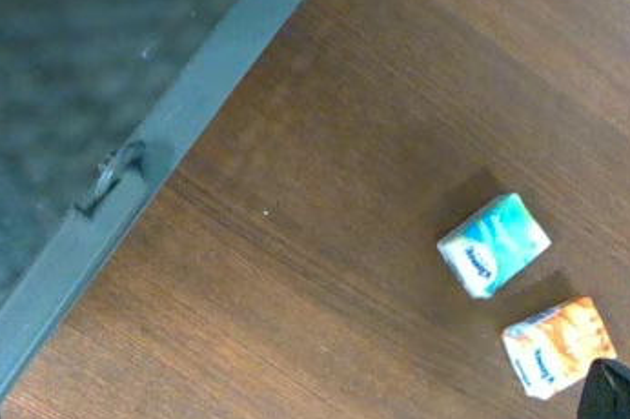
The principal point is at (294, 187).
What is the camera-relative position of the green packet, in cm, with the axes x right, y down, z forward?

(16.1, 4.1, 46.2)

